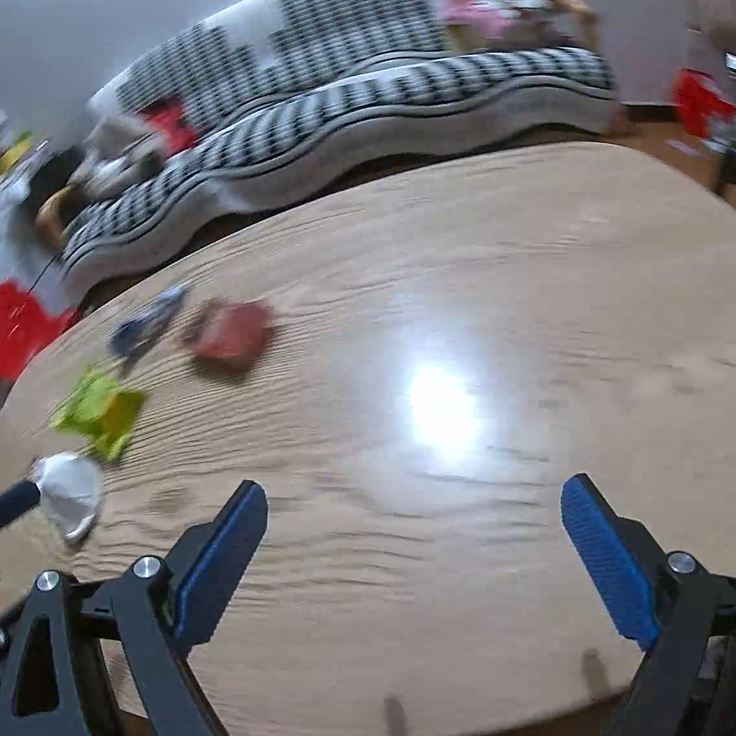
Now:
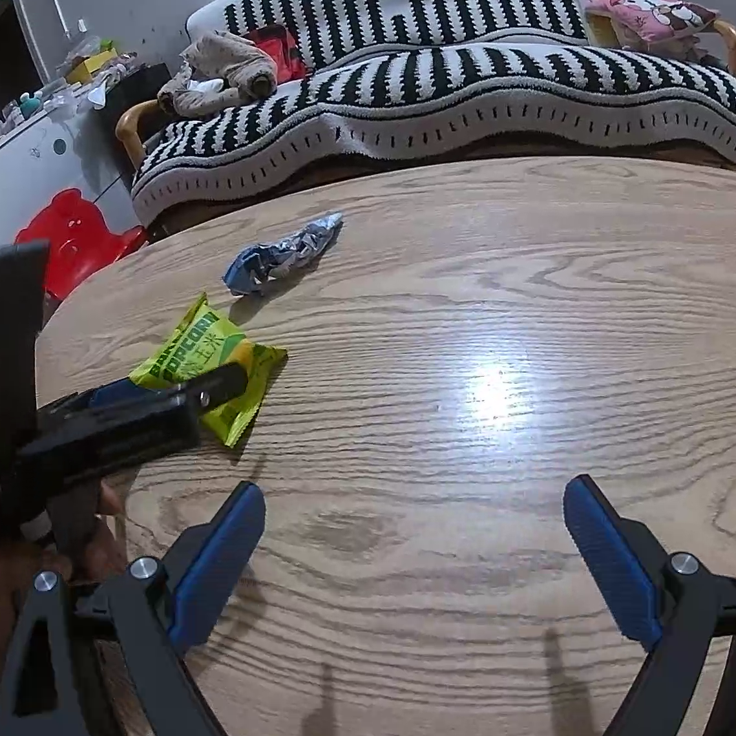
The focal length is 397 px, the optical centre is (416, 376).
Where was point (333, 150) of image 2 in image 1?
[216, 213]
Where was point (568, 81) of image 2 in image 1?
[415, 100]
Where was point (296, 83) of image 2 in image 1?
[183, 154]
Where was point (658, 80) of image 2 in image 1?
[504, 75]
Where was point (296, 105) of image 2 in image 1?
[181, 177]
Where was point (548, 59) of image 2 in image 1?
[397, 82]
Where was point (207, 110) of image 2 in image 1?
[113, 191]
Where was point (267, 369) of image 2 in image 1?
[136, 406]
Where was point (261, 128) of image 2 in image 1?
[156, 203]
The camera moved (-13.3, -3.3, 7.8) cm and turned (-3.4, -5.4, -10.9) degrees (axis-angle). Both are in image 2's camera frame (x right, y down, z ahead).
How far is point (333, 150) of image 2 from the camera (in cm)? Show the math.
Same point in image 1: (216, 213)
Lens distortion: too large to triangulate
Depth by eye ≈ 73.2 cm
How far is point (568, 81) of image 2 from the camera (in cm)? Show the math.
Same point in image 1: (415, 100)
Lens distortion: too large to triangulate
Depth by eye ≈ 59.6 cm
